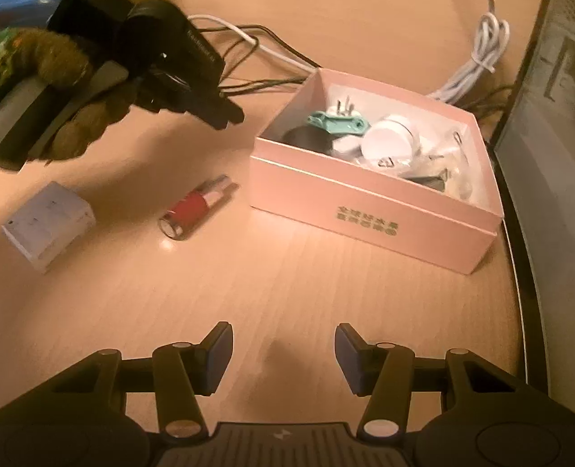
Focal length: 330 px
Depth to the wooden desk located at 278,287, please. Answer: 23.2 cm
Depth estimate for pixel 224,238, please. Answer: 25.8 cm
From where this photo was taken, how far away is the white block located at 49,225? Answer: 22.2 cm
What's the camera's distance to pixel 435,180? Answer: 26.7 cm
